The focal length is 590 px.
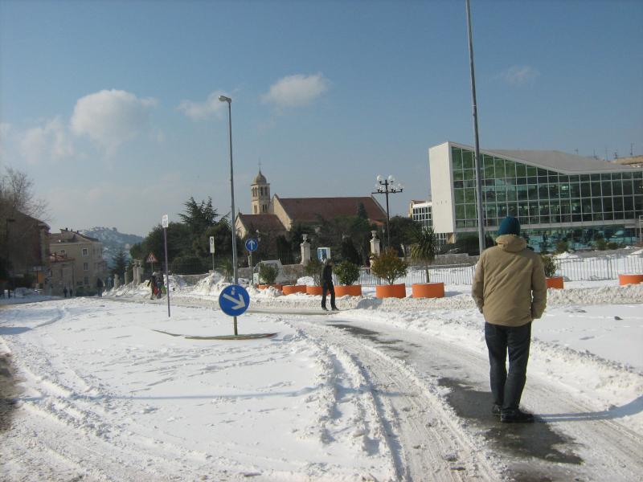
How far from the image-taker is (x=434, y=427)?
17.6 ft

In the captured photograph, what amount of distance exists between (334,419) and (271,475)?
52.8 inches

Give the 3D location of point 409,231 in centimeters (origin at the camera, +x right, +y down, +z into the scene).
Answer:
(373, -39, 2511)

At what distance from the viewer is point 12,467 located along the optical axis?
4727 mm

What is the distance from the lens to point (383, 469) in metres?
4.29

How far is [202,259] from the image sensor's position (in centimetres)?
6362

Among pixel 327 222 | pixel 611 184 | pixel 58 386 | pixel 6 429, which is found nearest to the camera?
pixel 6 429

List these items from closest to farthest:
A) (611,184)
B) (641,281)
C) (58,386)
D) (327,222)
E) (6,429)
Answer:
(6,429) → (58,386) → (641,281) → (611,184) → (327,222)

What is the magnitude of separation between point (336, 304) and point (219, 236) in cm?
4401

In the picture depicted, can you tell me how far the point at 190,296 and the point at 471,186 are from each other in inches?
1408

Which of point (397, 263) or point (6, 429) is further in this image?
point (397, 263)

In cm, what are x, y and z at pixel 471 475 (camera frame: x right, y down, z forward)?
(106, 166, 420)

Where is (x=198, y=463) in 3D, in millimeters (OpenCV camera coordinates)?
(-950, 1728, 4586)

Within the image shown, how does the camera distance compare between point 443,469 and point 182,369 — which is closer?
point 443,469

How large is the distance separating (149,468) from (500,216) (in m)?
59.3

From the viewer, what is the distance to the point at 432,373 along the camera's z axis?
7.76 metres

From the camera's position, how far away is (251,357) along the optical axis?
9.30 m

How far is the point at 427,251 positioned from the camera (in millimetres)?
24484

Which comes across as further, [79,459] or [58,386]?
[58,386]

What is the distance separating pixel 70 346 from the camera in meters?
12.3

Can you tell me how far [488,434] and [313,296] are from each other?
62.9 feet

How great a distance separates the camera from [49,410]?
6.58 m

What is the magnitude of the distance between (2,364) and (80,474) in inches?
296
